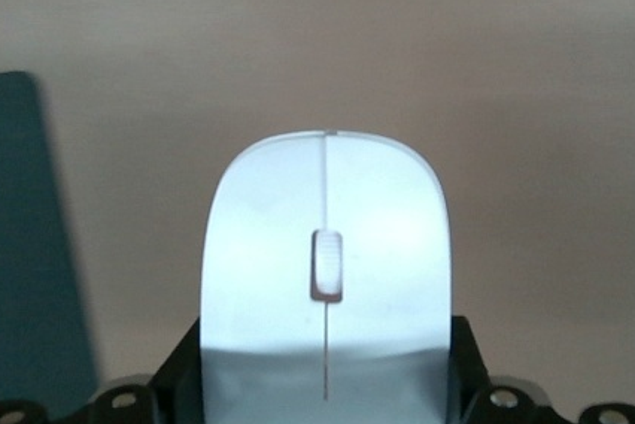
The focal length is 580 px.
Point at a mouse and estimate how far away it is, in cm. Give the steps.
Position in the image: (327, 282)
Edges: (201, 312), (450, 312)
Apparent span = 450 - 201 = 249 px
True span ≈ 5.6 cm
Distance = focal length · true span / apparent span = 580 · 5.6 / 249 = 13.0 cm
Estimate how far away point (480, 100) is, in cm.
28.6
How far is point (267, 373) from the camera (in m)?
0.129
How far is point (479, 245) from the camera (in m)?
0.299
